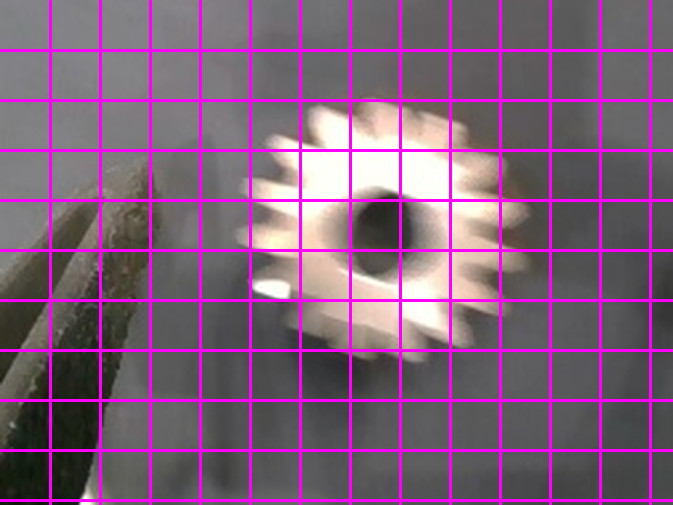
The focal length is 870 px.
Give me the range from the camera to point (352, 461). Roughly 176 mm
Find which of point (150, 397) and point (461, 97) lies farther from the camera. Point (150, 397)
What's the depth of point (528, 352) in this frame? Roughly 165 mm
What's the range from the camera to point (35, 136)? Roughly 165 mm
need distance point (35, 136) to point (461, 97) Roughly 79 mm
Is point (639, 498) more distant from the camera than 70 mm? Yes
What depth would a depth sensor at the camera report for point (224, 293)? Roughly 169 mm
